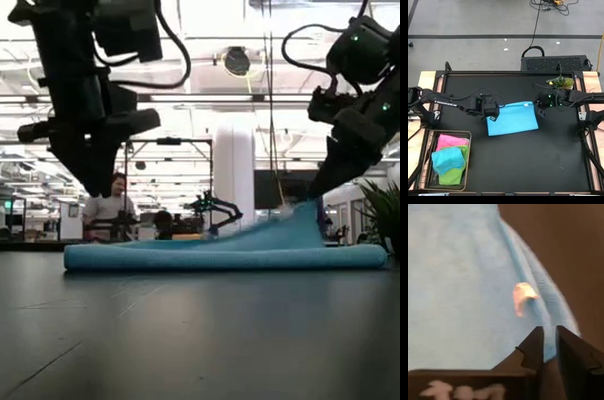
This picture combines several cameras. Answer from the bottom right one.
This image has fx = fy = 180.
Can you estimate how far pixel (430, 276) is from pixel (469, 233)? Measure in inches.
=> The distance is about 3.0 in.
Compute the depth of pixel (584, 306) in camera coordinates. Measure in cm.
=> The camera is 19.2 cm from pixel (584, 306).
